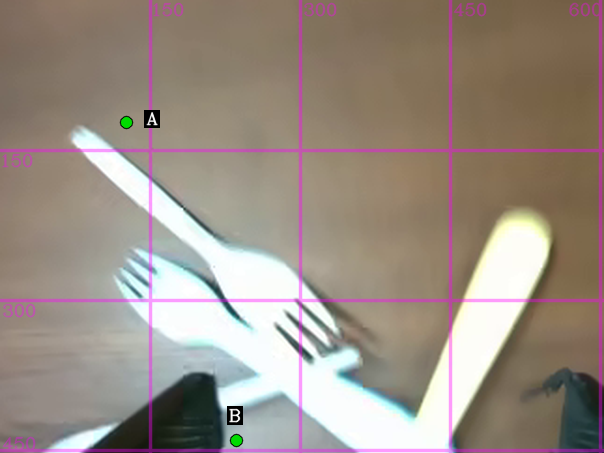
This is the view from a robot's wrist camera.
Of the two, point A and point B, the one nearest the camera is point B.
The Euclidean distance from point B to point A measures 0.159m.
